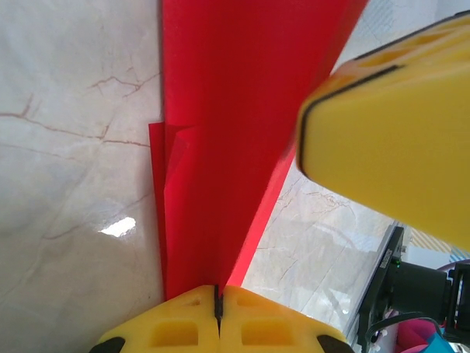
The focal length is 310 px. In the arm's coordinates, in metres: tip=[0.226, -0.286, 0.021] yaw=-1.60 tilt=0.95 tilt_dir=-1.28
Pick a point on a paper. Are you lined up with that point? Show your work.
Paper: at (221, 117)
Where the gripper would land if it went straight down: (203, 296)
Offset right in the image ≈ -0.005 m (measured in the arm's xy plane; from this camera angle, the point appears right of the landing spot)
Offset up in the image ≈ 0.055 m
Image right, in the arm's axes = (cos(yaw), sin(yaw)) = (cos(-1.60), sin(-1.60)) = (-0.029, -1.000)
Image up, in the arm's axes = (-sin(yaw), cos(yaw)) = (1.000, -0.029)
Move = offset right * image right + offset up * image up = -0.005 * (-0.029, -1.000) + 0.055 * (1.000, -0.029) = (0.055, 0.003) m
New position = tip + move = (0.226, -0.286) + (0.055, 0.003) = (0.281, -0.283) m
Length of the move = sqrt(0.055^2 + 0.003^2) = 0.055 m
Lined up (within 0.02 m)? 0.055 >= 0.02, so no
